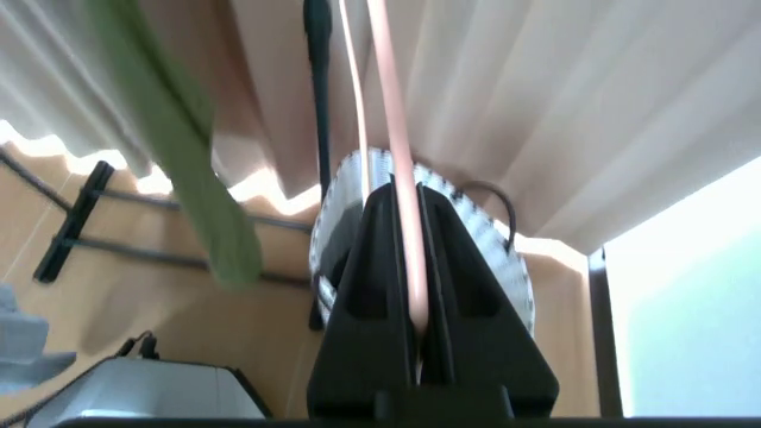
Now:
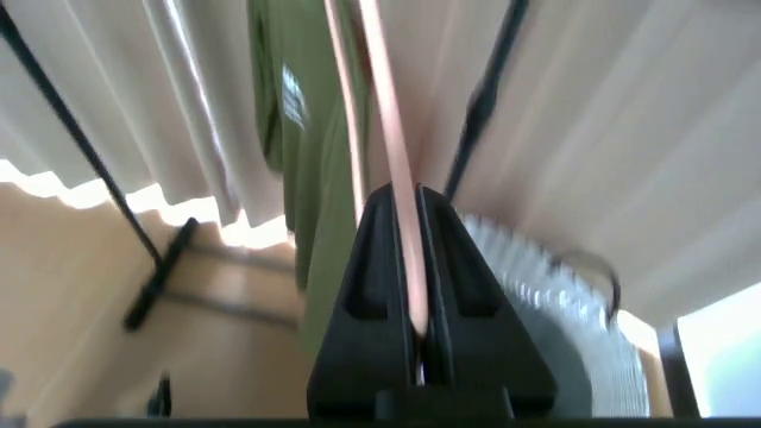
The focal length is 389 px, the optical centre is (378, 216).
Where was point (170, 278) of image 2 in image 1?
[84, 229]
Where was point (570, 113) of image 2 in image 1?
[460, 24]
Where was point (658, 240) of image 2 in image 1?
[577, 165]
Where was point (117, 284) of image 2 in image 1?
[27, 237]
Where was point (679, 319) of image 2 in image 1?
[605, 245]
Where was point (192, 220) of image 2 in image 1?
[104, 165]
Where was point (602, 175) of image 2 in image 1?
[510, 96]
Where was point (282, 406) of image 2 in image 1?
[205, 347]
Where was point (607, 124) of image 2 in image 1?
[503, 36]
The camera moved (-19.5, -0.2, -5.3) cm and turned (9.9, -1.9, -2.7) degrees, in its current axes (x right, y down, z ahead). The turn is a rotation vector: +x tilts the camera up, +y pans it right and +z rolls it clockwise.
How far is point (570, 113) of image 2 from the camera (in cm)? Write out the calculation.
Match in image 1: (460, 24)
Lens distortion: small
With the camera's turn undone = (460, 24) rotated by (-9.9, 1.9, 2.7) degrees = (475, 105)
Shift in x = 475 - 570 = -95 px
Pixels from centre = 475 - 378 = 97 px
Depth = (focal length × move right - pixels from centre × move ahead) / shift = (389 × (-19.5) - 97 × (-5.3)) / (-95) = (-7585.5 - (-514.1)) / (-95) = -7071.4 / (-95) = 74.4 cm
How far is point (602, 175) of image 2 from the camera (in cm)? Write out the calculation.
Match in image 1: (510, 96)
Lens distortion: small
With the camera's turn undone = (510, 96) rotated by (-9.9, 1.9, 2.7) degrees = (523, 172)
Shift in x = 523 - 602 = -79 px
Pixels from centre = 523 - 378 = 145 px
Depth = (focal length × move right - pixels from centre × move ahead) / shift = (389 × (-19.5) - 145 × (-5.3)) / (-79) = (-7585.5 - (-768.5)) / (-79) = -6817 / (-79) = 86.3 cm
